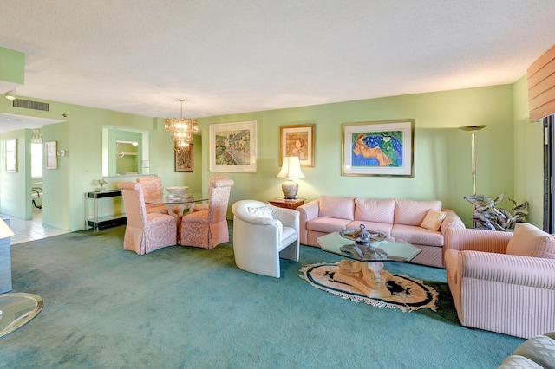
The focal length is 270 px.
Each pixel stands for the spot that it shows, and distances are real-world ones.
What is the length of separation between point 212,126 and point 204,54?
368 centimetres

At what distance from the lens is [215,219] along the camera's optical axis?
14.2ft

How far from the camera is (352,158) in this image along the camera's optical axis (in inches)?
188

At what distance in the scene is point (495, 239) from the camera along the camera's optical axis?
256cm

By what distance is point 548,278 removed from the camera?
1.87 m

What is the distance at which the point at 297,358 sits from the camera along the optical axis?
182 cm

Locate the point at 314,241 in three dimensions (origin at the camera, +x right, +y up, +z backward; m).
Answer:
(0.59, -0.91, -4.27)

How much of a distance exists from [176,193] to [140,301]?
2.11 metres

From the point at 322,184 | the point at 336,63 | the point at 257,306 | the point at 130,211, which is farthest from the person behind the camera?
the point at 322,184

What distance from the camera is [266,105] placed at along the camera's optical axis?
16.9 feet

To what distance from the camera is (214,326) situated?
218cm

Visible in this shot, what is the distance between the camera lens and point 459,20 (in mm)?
2139

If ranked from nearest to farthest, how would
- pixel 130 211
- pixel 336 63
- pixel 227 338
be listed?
pixel 227 338 → pixel 336 63 → pixel 130 211

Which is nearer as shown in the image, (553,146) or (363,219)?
(553,146)

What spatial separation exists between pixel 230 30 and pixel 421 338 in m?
2.93

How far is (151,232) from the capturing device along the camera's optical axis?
4.04 metres

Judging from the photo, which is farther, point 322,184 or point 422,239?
point 322,184

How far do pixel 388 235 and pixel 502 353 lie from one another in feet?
5.95

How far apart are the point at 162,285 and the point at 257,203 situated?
1.56 metres

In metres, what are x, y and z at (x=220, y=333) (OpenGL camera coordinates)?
(-0.44, -1.17, -2.08)

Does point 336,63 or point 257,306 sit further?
point 336,63

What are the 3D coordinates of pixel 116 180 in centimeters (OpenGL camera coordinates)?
(-361, 9, -596)

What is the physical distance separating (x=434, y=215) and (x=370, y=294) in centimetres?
176
